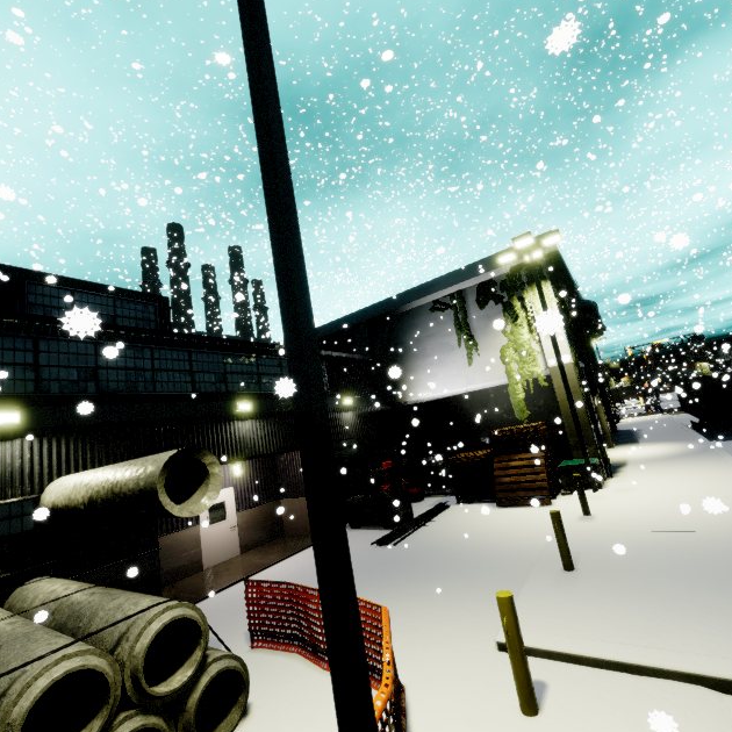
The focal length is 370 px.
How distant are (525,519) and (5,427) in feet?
46.6

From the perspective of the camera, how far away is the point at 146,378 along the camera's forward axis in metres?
11.0

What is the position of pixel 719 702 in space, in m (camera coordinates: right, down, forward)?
(3.97, 3.77, 4.16)

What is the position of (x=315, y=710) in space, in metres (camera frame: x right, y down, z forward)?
(-0.70, 4.78, 5.18)

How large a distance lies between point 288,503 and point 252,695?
10127 mm

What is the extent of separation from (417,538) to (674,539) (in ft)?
22.2

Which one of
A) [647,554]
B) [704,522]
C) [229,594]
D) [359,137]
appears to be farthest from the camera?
[359,137]

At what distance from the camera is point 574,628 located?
5.70 metres

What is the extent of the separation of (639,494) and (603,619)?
8.29 m

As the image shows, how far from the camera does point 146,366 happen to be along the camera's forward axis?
438 inches

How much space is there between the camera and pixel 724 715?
157 inches

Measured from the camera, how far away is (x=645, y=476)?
47.0 ft

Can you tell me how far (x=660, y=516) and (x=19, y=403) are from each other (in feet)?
52.6

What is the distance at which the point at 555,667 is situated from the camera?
16.9 ft

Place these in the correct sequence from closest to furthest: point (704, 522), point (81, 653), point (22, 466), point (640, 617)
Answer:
point (81, 653) → point (640, 617) → point (22, 466) → point (704, 522)

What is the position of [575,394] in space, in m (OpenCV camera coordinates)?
(8.87, 1.20, 15.64)

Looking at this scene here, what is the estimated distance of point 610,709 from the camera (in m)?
4.29

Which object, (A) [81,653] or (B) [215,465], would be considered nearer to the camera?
(A) [81,653]

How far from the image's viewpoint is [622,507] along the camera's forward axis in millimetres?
11147

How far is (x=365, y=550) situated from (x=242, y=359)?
26.1ft

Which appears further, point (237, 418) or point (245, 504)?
point (245, 504)

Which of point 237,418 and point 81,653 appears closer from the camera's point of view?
point 81,653

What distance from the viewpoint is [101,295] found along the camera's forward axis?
13411 millimetres
